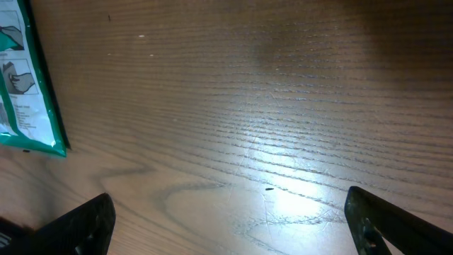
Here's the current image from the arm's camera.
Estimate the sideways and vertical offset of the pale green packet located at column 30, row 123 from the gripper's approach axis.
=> The alignment correction needed for the pale green packet located at column 30, row 123 in gripper coordinates is 23.7 cm left and 4.1 cm down.
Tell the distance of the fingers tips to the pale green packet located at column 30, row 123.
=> About 30.0 cm from the pale green packet located at column 30, row 123.
